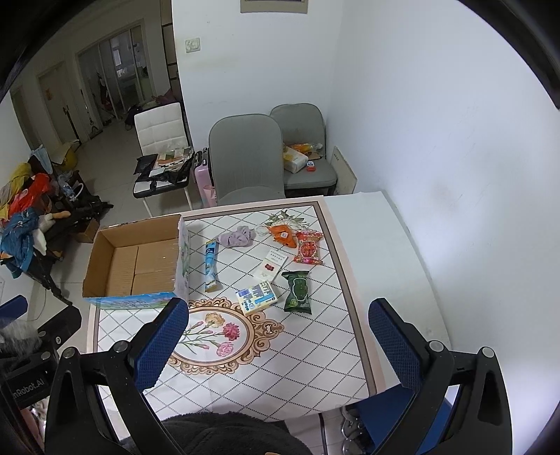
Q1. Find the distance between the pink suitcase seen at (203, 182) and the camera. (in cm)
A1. 133.6 cm

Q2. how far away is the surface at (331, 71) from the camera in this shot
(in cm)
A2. 107.4 cm

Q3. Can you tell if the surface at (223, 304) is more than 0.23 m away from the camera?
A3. Yes

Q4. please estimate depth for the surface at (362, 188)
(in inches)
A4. 42.8 in

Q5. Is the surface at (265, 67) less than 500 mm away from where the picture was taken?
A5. No

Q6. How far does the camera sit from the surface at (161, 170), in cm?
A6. 132.5 cm

